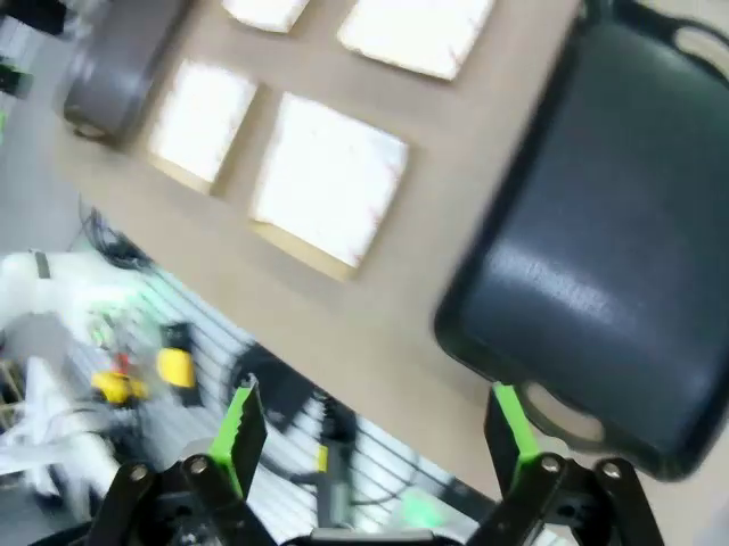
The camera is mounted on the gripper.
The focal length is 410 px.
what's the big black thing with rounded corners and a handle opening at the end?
it looks like a black serving tray with cutout handles.
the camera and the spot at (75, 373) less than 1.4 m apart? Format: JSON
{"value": true}
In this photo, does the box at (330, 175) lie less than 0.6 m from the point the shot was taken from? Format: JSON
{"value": true}
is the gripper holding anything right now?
no, its jaws are open and there's nothing between them being held.
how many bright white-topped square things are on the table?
four of them
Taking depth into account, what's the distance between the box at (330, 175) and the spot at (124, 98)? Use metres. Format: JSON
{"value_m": 0.400}
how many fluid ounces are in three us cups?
three us cups is 24 fluid ounces.
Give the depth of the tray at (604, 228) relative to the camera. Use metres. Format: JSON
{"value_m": 0.313}
